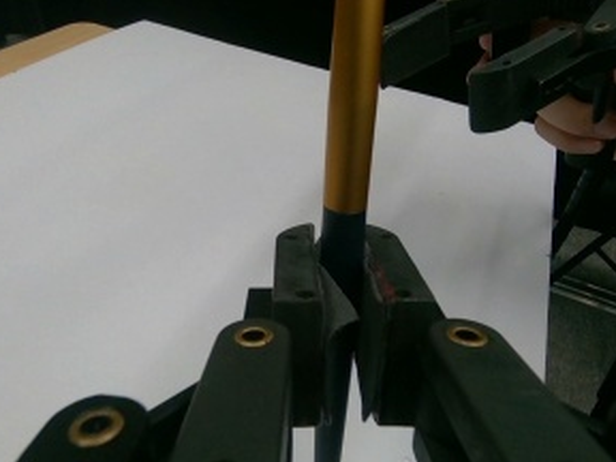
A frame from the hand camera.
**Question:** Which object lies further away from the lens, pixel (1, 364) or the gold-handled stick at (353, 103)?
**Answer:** Pixel (1, 364).

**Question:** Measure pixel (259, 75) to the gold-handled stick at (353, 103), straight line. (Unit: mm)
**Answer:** 454 millimeters.

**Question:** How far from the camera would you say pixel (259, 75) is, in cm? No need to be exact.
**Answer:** 49 centimeters.

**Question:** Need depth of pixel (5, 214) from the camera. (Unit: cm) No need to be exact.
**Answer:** 30 centimeters.

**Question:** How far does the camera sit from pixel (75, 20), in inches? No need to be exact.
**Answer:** 49 inches.

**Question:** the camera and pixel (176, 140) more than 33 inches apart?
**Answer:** No.

